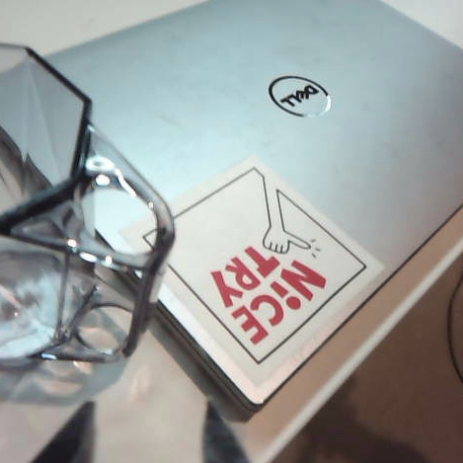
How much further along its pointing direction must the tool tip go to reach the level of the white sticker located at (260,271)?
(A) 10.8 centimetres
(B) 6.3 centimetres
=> A
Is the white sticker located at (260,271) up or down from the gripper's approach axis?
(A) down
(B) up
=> A
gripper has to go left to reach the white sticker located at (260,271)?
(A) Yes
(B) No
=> B
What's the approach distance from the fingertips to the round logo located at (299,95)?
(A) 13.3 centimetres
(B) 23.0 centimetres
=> B
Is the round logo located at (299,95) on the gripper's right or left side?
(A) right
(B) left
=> A
